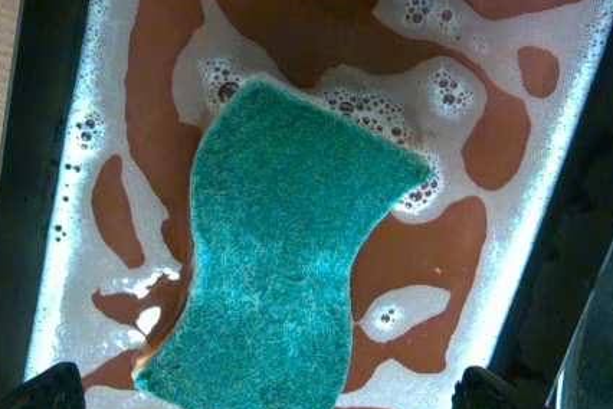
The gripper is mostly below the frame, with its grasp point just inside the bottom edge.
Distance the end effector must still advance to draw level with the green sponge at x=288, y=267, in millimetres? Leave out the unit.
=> 64
